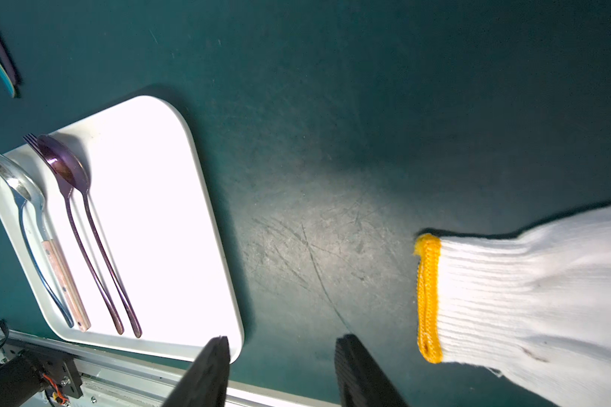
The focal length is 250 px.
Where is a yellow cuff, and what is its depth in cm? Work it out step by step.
Pixel: (428, 246)
Opposite edges: (427, 233), (429, 362)
Apparent size = √((429 − 427)² + (362 − 233)²) = 129 px
Physical size ≈ 7.8 cm
Depth = focal length × physical size / apparent size = 250 × 7.8 / 129 = 15.1 cm
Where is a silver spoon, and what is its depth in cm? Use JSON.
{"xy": [12, 173], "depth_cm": 26.3}
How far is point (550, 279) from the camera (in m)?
0.13
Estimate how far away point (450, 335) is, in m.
0.15
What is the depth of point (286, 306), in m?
0.20
